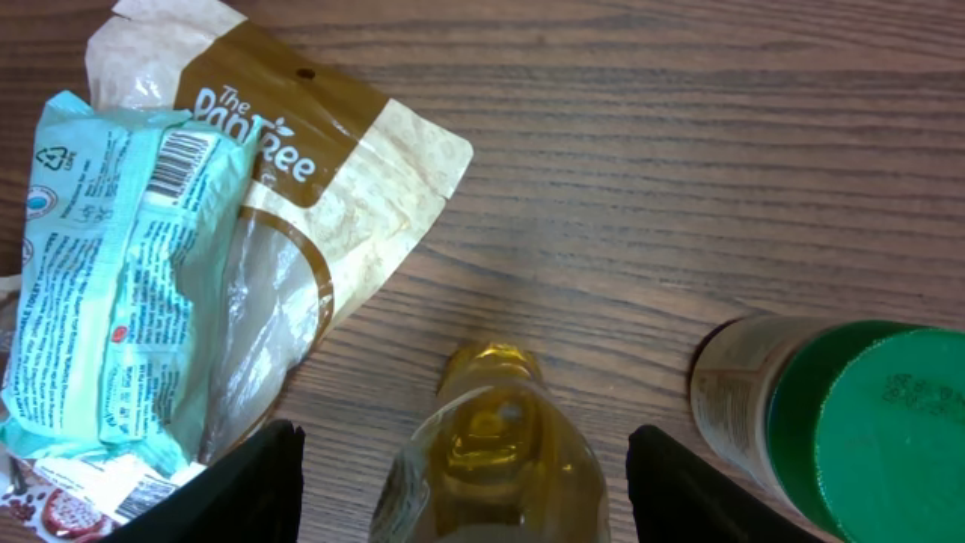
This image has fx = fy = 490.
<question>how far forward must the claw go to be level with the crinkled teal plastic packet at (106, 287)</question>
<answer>Still 6.3 cm.</answer>
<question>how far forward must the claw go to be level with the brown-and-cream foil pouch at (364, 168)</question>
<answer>Still 12.7 cm.</answer>
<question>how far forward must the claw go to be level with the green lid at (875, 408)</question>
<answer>Still 2.9 cm.</answer>
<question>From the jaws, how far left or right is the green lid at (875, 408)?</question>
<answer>My estimate is 10.4 cm to the right.</answer>
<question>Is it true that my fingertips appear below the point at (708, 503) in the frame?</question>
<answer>No.</answer>
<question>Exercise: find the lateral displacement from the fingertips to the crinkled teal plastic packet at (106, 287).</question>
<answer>That's 11.7 cm to the left.</answer>
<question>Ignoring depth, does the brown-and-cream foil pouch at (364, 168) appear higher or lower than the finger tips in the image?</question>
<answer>In the image, the brown-and-cream foil pouch at (364, 168) appears higher than the finger tips.</answer>
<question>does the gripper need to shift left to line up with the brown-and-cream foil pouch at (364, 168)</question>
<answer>yes</answer>
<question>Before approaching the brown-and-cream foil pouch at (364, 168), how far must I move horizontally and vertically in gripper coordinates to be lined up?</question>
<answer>It's 4.7 cm to the left and 2.6 cm up.</answer>
